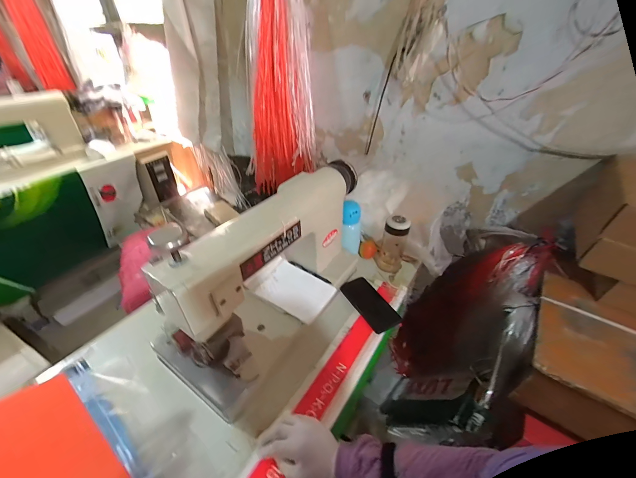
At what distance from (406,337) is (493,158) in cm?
80.1

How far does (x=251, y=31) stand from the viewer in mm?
950

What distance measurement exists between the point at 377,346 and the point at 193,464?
0.40 metres

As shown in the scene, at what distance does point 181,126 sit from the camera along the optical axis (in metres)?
1.47

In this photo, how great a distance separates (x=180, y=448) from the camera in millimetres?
484

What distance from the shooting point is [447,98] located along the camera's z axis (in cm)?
84.9

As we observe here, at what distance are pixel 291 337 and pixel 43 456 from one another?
0.42 m

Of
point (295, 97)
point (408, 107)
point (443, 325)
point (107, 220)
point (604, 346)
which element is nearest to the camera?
point (604, 346)

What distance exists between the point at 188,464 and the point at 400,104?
3.477ft

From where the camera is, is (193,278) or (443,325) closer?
(193,278)

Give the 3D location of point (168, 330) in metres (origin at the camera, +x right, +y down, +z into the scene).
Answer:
(-0.283, 0.173, 0.531)

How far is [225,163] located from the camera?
4.971 ft

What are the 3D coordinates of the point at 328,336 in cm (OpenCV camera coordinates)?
(2.5, 23.1, 66.5)

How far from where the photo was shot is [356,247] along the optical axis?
82.5 centimetres

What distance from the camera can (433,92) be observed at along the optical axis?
0.89 m

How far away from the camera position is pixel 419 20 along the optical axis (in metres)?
0.78

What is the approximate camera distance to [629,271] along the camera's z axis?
0.60 m

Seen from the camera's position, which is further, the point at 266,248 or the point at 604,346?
the point at 604,346

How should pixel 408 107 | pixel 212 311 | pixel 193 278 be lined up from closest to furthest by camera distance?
pixel 193 278
pixel 212 311
pixel 408 107

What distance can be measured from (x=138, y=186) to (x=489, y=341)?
180.9 cm

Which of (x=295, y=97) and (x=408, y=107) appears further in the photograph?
(x=295, y=97)

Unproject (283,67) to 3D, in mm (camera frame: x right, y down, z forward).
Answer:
(-120, -597, 980)

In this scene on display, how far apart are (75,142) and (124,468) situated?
1.50 meters
